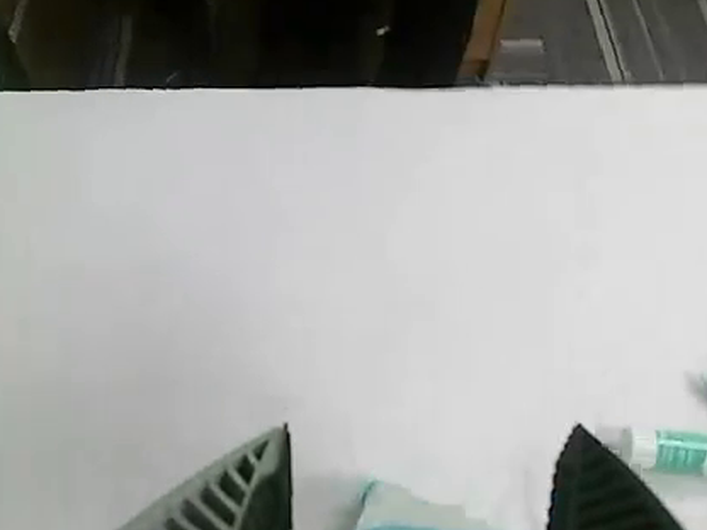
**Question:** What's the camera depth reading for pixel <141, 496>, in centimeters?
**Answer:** 34.3 cm

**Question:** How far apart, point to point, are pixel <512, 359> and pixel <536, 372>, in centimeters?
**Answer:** 1.3 cm

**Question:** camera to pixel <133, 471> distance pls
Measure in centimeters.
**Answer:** 34.9 cm

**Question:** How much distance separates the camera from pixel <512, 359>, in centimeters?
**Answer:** 38.7 cm

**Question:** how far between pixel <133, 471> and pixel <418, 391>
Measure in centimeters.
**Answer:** 14.0 cm

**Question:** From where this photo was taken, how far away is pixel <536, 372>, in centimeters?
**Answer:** 38.5 cm

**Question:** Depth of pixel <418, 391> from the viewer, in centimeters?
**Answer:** 37.6 cm

